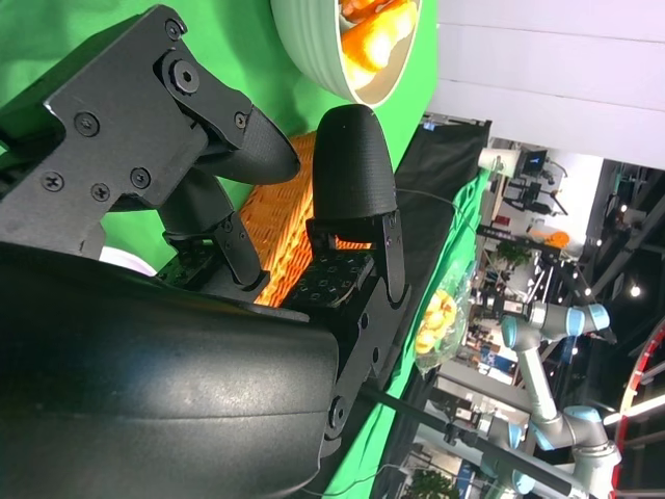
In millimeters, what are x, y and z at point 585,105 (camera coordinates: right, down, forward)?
(1264, -735, 2045)

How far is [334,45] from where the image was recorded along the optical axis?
0.313 meters

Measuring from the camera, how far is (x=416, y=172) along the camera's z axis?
3.666 feet

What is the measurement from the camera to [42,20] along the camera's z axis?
213 millimetres

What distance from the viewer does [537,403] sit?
1.456 m

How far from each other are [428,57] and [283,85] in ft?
1.570

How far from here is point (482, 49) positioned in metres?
1.932

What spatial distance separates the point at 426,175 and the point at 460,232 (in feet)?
0.600

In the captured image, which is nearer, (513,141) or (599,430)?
(599,430)

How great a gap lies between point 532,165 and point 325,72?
2.901 m

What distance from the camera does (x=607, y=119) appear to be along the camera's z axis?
206.6 centimetres

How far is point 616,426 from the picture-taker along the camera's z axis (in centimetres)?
419.0

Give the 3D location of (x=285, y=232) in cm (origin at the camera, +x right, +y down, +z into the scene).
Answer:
(-4.6, -1.4, 34.2)

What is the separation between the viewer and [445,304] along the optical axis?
3.454 feet

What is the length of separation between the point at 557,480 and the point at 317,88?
838mm

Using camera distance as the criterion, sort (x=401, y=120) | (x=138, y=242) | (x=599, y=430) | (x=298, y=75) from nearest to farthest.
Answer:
(x=138, y=242) < (x=298, y=75) < (x=401, y=120) < (x=599, y=430)

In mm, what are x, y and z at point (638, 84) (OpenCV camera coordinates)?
(1387, -760, 1846)

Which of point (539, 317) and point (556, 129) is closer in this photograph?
point (539, 317)

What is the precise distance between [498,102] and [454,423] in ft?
6.368

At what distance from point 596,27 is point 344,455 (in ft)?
6.292

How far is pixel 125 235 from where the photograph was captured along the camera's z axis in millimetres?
289

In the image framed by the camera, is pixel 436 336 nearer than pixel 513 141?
Yes

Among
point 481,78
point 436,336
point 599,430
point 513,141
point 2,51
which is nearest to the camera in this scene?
point 2,51
